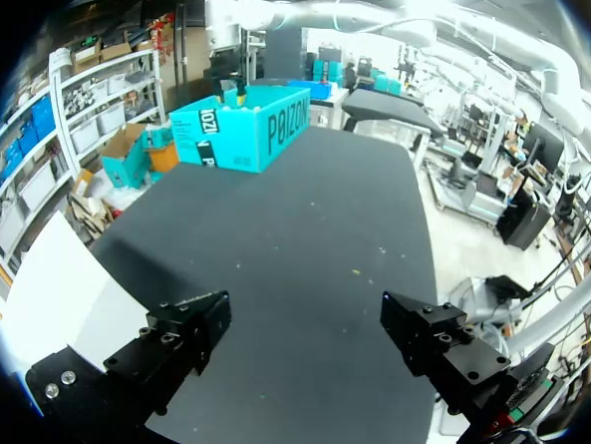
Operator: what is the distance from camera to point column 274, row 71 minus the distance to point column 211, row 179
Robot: Point column 274, row 71 is farther from the camera than point column 211, row 179 by 975 mm.
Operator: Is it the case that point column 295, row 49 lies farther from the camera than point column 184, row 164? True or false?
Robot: True
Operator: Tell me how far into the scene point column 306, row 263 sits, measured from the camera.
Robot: Measured from the camera, point column 306, row 263 is 316 mm away.
